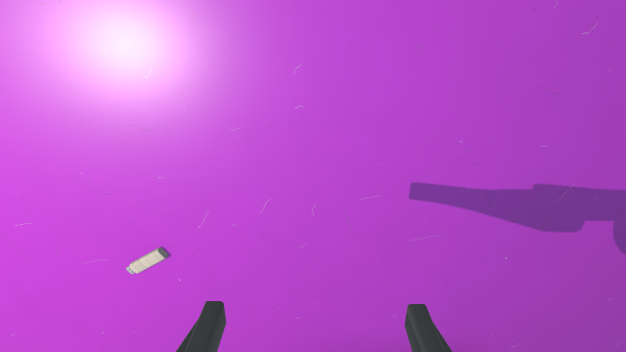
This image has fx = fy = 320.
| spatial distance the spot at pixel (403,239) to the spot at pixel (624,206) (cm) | 18.3 |
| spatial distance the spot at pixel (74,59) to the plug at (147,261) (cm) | 17.2 |
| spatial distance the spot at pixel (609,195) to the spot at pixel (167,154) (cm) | 36.0 |
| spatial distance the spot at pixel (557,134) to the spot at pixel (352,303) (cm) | 22.6 |
